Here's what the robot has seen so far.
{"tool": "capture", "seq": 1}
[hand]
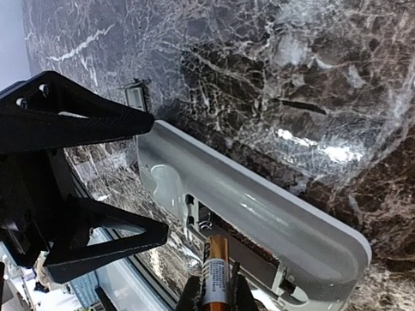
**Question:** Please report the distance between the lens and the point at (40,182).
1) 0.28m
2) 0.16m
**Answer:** 2

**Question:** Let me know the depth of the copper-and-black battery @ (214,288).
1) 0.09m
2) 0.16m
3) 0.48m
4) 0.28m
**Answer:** 1

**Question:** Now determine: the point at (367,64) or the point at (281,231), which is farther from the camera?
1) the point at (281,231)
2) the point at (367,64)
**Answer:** 1

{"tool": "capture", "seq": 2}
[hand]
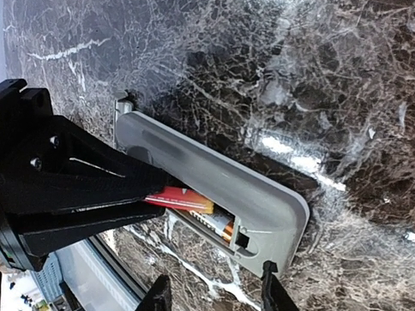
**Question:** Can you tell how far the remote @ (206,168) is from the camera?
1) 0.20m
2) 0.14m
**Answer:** 2

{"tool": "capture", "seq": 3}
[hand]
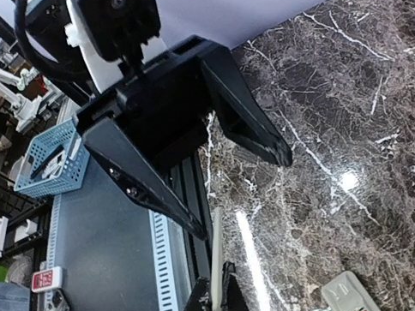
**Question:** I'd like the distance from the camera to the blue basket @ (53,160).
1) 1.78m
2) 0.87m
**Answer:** 2

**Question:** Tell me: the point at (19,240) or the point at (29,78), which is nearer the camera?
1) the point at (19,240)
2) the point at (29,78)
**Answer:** 1

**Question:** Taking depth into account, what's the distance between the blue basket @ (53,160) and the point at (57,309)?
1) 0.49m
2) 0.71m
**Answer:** 1

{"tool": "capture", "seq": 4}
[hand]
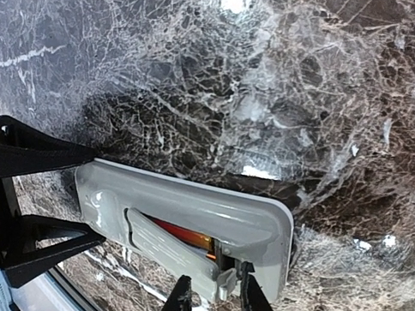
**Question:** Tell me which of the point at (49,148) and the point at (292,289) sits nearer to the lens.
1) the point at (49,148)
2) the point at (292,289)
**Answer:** 2

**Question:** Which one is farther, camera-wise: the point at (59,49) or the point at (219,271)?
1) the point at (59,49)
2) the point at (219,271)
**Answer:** 1

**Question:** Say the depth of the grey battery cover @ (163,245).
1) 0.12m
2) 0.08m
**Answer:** 1

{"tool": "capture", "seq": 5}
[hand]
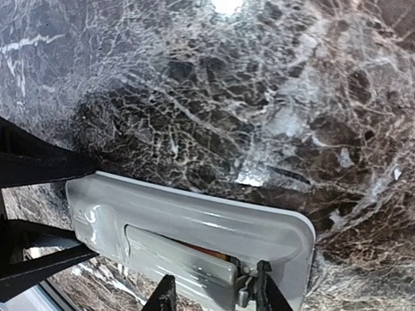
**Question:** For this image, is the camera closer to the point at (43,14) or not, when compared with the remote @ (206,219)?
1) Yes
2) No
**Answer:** 2

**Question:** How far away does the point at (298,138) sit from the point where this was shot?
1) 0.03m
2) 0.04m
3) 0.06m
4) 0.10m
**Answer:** 4

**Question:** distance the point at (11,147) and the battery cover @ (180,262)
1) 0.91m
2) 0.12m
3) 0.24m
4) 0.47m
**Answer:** 2

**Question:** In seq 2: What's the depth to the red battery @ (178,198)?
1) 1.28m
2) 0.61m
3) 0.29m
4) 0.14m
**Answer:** 4

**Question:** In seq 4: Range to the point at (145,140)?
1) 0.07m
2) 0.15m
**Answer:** 2

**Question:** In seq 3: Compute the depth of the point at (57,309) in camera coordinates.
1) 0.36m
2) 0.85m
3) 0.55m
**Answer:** 3

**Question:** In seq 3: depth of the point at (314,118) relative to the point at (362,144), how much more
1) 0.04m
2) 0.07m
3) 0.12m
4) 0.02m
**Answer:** 2

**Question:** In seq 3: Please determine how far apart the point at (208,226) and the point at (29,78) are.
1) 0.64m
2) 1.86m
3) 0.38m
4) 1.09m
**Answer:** 4

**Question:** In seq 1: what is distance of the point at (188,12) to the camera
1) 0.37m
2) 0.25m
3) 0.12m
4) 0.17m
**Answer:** 3

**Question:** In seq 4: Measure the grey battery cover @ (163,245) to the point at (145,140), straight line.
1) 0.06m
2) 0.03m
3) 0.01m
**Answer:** 1

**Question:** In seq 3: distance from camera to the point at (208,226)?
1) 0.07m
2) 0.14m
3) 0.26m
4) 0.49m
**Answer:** 4

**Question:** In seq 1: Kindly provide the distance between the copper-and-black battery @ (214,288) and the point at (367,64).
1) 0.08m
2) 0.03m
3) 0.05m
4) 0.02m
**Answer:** 1

